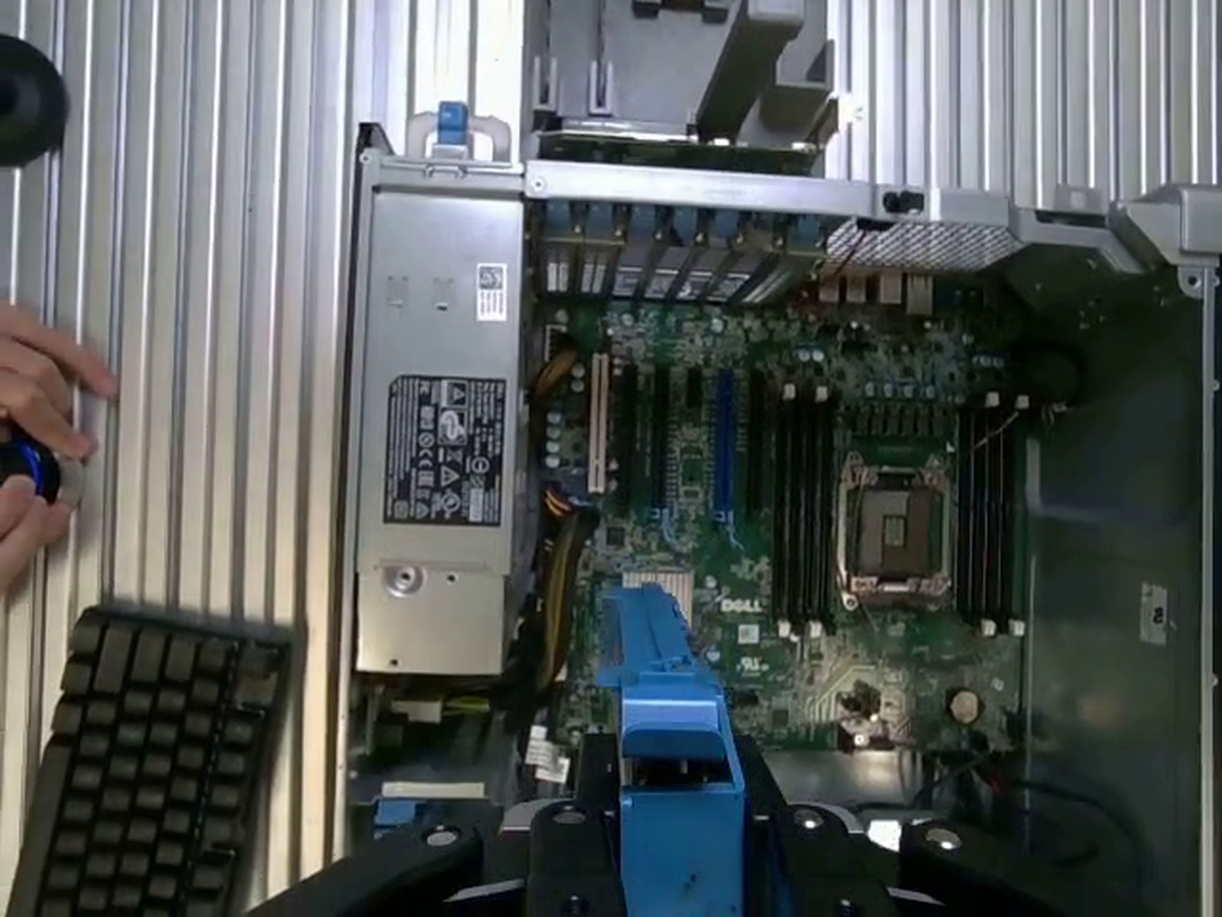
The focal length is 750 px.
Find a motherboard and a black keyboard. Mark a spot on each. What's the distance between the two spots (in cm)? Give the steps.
Motherboard: at (804, 467), depth: about 48.7 cm
Black keyboard: at (149, 772), depth: about 43.6 cm
Gap across the image: about 43.5 cm
Depth gap = 48.7 - 43.6 = 5.1 cm
Distance = sqrt(gap across the image^2 + depth gap^2) = sqrt(43.5^2 + 5.1^2) = 43.8 cm
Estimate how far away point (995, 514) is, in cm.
49.6
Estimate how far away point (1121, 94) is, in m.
0.537
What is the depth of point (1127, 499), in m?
0.415
